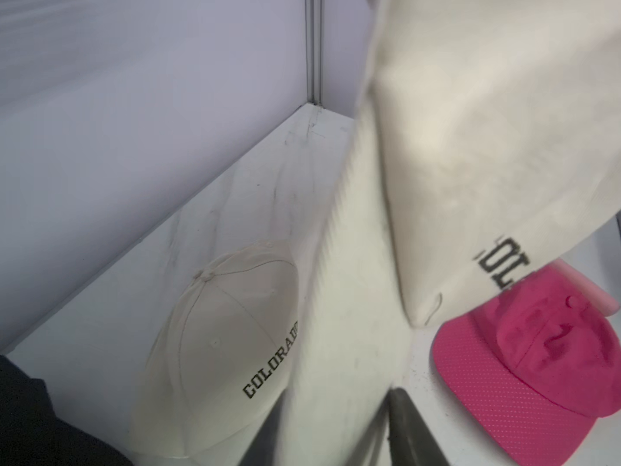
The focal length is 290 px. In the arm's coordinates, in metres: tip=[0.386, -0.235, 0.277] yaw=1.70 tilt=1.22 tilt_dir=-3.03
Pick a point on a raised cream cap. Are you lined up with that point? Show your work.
Raised cream cap: pixel (523, 117)
Where the gripper would land if lowered vertically: (347, 405)
Gap right in the image ~ 0.039 m
Gap up in the image ~ 0.041 m
Image right, in the arm's axes = (cos(yaw), sin(yaw)) = (cos(1.70), sin(1.70)) = (-0.129, 0.992)
Image up, in the arm's axes = (-sin(yaw), cos(yaw)) = (-0.992, -0.129)
Move = gap right * image right + gap up * image up = 0.039 * (-0.129, 0.992) + 0.041 * (-0.992, -0.129) = (-0.046, 0.033) m
New position = tip + move = (0.386, -0.235) + (-0.046, 0.033) = (0.340, -0.202) m
Distance to move = sqrt((-0.046)**2 + 0.033**2) = 0.057 m
Lined up (within 0.02 m)? 0.057 >= 0.02, so no
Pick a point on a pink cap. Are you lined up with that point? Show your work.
Pink cap: pixel (560, 370)
Where the gripper would land if lowered vertically: (347, 405)
Gap right in the image ~ 0.248 m
Gap up in the image ~ 0.094 m
Image right, in the arm's axes = (cos(yaw), sin(yaw)) = (cos(1.70), sin(1.70)) = (-0.129, 0.992)
Image up, in the arm's axes = (-sin(yaw), cos(yaw)) = (-0.992, -0.129)
Move = gap right * image right + gap up * image up = 0.248 * (-0.129, 0.992) + 0.094 * (-0.992, -0.129) = (-0.125, 0.234) m
New position = tip + move = (0.386, -0.235) + (-0.125, 0.234) = (0.261, -0.001) m
Distance to move = sqrt((-0.125)**2 + 0.234**2) = 0.265 m
Lined up (within 0.02 m)? 0.265 >= 0.02, so no
